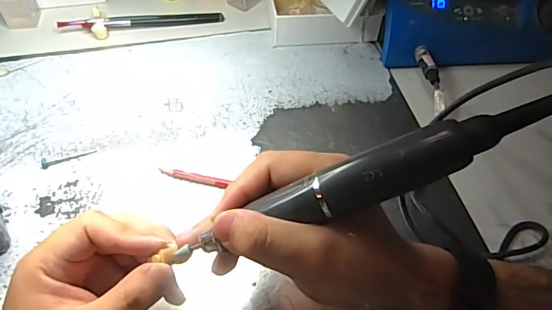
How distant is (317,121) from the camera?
0.450 metres

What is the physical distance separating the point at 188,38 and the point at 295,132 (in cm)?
19.5

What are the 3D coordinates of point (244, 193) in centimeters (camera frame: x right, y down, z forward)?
(-1.8, 2.2, 24.7)

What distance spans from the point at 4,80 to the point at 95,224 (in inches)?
12.61

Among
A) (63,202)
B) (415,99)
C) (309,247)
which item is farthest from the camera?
(415,99)

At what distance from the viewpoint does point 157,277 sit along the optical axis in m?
0.247

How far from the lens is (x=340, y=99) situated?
472 millimetres

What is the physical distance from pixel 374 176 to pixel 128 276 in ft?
0.476

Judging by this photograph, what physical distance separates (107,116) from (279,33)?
210mm

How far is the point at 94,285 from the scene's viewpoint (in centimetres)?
27.1

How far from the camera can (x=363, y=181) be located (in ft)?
0.713

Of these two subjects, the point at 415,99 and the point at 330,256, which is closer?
the point at 330,256

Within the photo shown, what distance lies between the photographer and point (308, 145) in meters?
0.429

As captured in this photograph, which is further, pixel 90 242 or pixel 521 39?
pixel 521 39

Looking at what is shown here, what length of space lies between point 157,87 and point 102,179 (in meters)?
0.124

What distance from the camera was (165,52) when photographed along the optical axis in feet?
1.675

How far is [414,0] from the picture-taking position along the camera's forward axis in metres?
0.476

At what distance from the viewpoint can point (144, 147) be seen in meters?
0.424

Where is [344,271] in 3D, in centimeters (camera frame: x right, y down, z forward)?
(3.5, 5.9, 22.5)

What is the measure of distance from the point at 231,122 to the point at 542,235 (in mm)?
297

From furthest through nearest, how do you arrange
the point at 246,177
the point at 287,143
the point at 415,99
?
the point at 415,99, the point at 287,143, the point at 246,177

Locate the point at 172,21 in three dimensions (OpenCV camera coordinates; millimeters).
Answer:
(-128, -165, 548)

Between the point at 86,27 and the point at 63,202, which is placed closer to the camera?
the point at 63,202
